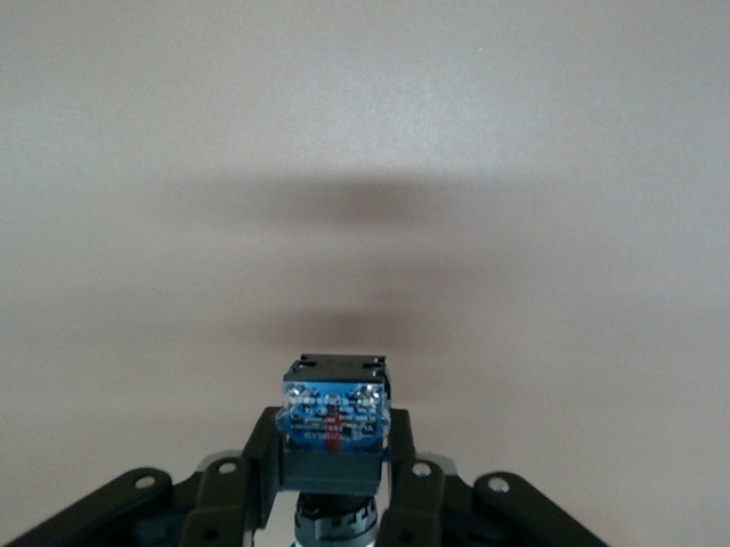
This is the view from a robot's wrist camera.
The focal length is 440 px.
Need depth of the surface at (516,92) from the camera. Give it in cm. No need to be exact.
27 cm
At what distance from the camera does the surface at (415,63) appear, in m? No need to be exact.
0.27 m
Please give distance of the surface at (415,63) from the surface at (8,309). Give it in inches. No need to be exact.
13 in
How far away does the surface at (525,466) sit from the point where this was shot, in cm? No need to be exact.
34 cm
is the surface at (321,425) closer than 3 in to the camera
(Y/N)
N
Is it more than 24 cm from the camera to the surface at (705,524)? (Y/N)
Y
